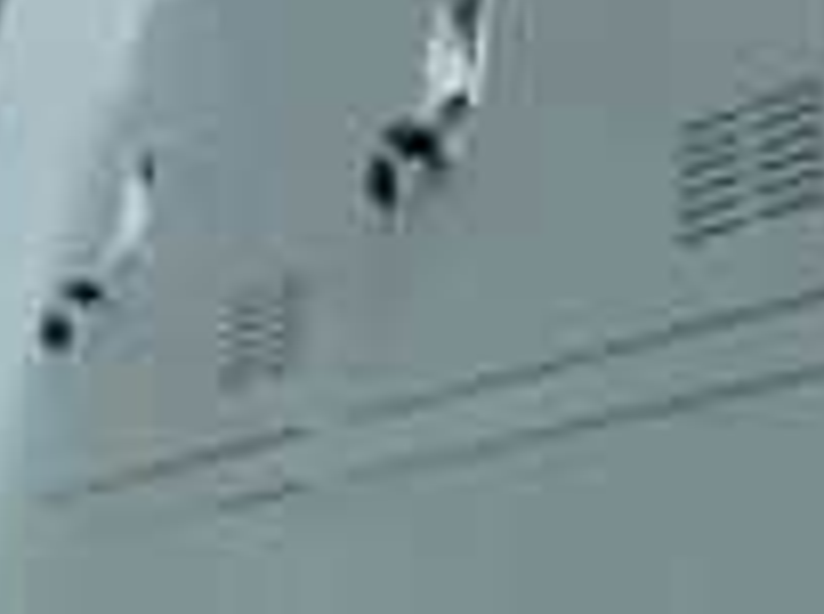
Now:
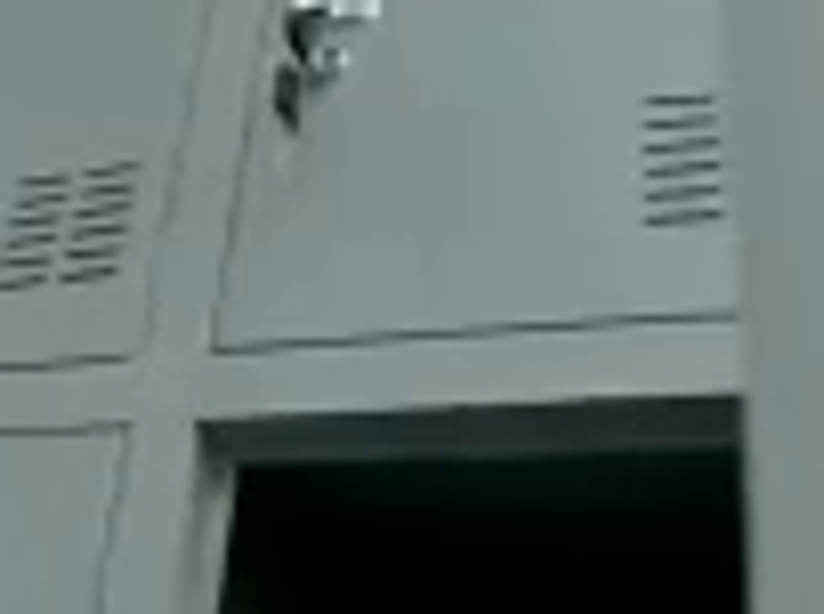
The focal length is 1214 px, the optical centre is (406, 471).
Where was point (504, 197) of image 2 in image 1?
out of view
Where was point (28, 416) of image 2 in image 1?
[756, 368]
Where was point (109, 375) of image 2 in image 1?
out of view
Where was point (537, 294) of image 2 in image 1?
out of view
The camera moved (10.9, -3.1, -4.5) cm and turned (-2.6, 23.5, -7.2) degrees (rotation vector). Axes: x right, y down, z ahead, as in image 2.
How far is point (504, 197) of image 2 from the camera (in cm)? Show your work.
In image 1: out of view, so can't triangulate
Depth ≈ 47.0 cm
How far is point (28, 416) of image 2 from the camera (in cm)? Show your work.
In image 1: (756, 368)
Lens distortion: too large to triangulate
Depth ≈ 50.0 cm
